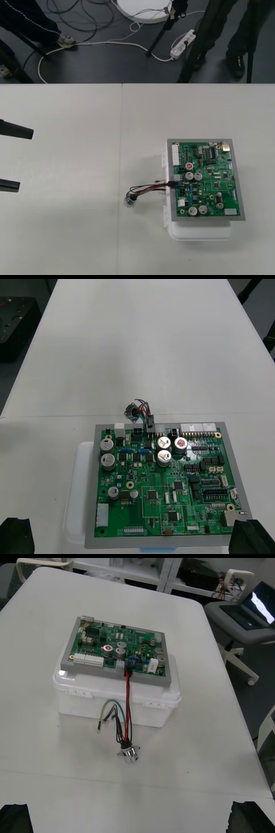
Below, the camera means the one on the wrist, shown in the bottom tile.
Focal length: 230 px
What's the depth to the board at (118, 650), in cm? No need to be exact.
Roughly 41 cm.
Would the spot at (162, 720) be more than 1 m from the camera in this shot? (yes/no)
No
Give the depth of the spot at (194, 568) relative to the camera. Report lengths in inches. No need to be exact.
About 101 in.
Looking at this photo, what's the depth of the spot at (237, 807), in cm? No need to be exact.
I'd say 10 cm.
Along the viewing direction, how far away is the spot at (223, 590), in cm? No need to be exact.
It's 259 cm away.
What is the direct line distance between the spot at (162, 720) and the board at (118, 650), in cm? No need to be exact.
Somewhere around 18 cm.
